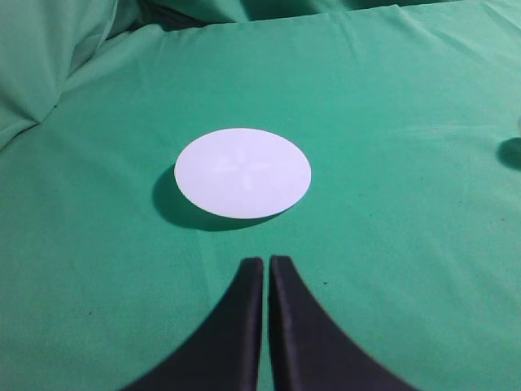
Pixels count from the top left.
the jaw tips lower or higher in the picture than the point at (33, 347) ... higher
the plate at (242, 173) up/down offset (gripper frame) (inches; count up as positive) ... -1.8
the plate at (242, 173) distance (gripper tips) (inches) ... 9.1
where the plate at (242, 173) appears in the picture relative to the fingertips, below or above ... above
